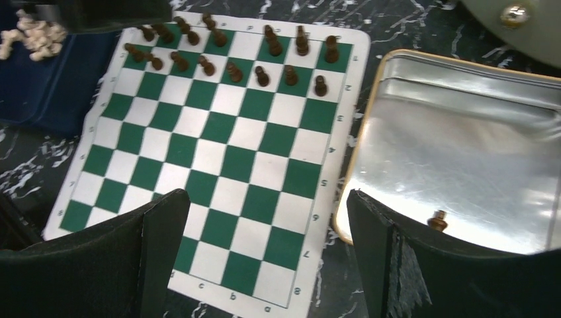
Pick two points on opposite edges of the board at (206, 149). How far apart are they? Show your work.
Physical span ≈ 33.3 cm
Endpoints: (171, 289), (239, 18)
Span in pixels = √((239 − 171)² + (289 − 18)²) = 279 px
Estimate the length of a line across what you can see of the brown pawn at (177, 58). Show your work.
Physical span ≈ 2.6 cm
Endpoints: (173, 51), (185, 69)
Span in pixels = √((185 − 173)² + (69 − 51)²) = 22 px
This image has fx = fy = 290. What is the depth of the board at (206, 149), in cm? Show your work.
Depth = focal length × physical span / span in pixels = 290 × 33.3 / 279 = 34.6 cm
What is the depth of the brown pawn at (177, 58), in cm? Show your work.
Depth = focal length × physical span / span in pixels = 290 × 2.6 / 22 = 34.3 cm
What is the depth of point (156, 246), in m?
0.111
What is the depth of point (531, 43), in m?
0.258
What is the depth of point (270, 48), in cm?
33.7
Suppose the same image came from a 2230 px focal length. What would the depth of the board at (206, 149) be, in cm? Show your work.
Depth = focal length × physical span / span in pixels = 2230 × 33.3 / 279 = 266.2 cm
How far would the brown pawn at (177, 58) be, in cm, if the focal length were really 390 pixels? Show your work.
Depth = focal length × physical span / span in pixels = 390 × 2.6 / 22 = 46.1 cm
